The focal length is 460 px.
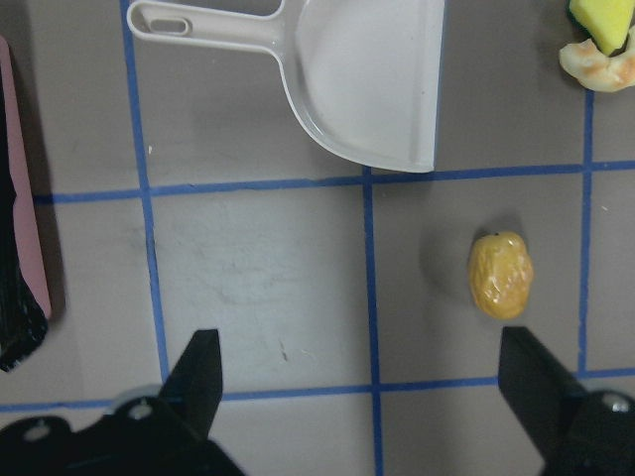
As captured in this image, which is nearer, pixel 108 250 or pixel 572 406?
pixel 572 406

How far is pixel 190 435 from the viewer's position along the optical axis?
0.091 meters

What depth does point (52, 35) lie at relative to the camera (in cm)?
48.9

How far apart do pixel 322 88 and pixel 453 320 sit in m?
0.288

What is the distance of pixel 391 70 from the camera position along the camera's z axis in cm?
47.0

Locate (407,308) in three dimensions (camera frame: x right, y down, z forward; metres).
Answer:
(0.094, 0.079, 0.507)

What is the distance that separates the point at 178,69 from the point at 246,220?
0.582ft

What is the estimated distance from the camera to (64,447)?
0.088 meters

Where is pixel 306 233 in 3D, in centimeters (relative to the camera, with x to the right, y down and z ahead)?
(-1.7, -0.4, 50.2)

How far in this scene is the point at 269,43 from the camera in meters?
0.469

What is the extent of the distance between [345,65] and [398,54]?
0.179 ft

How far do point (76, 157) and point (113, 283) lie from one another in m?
0.142

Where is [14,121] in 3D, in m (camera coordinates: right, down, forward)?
(-0.313, -0.118, 0.466)

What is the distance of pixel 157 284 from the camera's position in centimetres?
50.2

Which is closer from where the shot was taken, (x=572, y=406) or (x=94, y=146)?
(x=572, y=406)

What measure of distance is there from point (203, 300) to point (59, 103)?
26.3cm

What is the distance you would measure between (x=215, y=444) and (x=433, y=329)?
44.8 cm

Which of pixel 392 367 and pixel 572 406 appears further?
pixel 392 367

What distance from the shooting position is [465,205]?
50.5 centimetres

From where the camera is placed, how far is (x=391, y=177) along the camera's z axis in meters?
0.501

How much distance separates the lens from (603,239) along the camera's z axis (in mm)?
508
